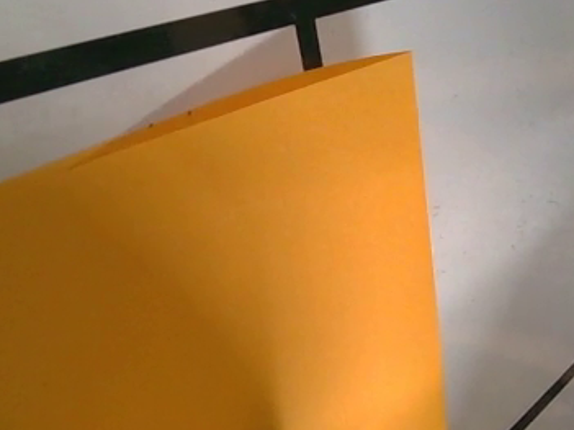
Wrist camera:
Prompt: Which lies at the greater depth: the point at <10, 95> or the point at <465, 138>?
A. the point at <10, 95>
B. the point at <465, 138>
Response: B

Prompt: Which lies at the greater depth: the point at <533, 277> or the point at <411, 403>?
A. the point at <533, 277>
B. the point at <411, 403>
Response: A

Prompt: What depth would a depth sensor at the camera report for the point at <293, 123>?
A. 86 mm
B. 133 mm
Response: A

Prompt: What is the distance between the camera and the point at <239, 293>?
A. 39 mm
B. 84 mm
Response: B

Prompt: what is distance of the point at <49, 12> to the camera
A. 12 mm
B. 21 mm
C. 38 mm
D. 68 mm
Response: D

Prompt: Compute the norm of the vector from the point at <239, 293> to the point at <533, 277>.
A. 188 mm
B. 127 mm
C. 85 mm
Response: C

